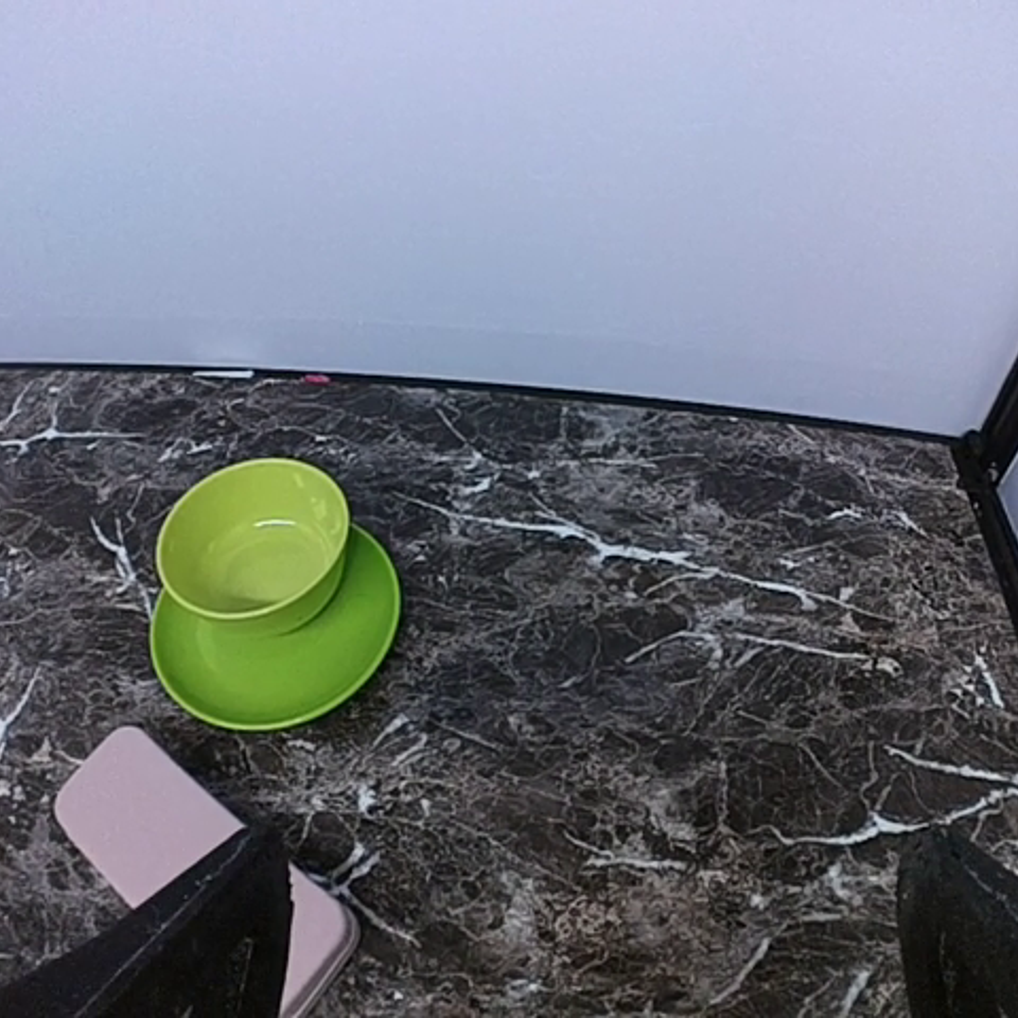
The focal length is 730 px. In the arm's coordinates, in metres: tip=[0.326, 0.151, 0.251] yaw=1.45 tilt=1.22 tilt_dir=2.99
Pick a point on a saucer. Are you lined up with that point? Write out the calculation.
Saucer: at (251, 683)
Spot straight below the gripper: (548, 1015)
Gap right in the picture ≈ -0.169 m
Gap up in the picture ≈ 0.157 m
Picture right, in the arm's axes = (cos(yaw), sin(yaw)) = (cos(1.45), sin(1.45)) = (0.121, 0.993)
Picture up, in the arm's axes = (-sin(yaw), cos(yaw)) = (-0.993, 0.121)
Move = gap right × picture right + gap up × picture up = -0.169 × (0.121, 0.993) + 0.157 × (-0.993, 0.121) = (-0.176, -0.149) m
Target = tip + move = (0.326, 0.151) + (-0.176, -0.149) = (0.150, 0.002) m
Length of the move = √((-0.176)² + (-0.149)²) = 0.231 m
Lined up (within 0.02 m)? 0.231 ≥ 0.02, so no
